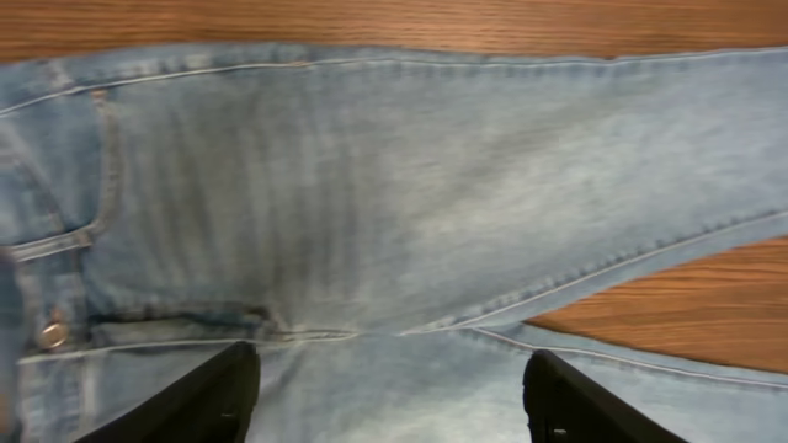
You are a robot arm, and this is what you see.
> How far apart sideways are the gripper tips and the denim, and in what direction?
4.4 cm left
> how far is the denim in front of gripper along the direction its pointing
~22.1 cm
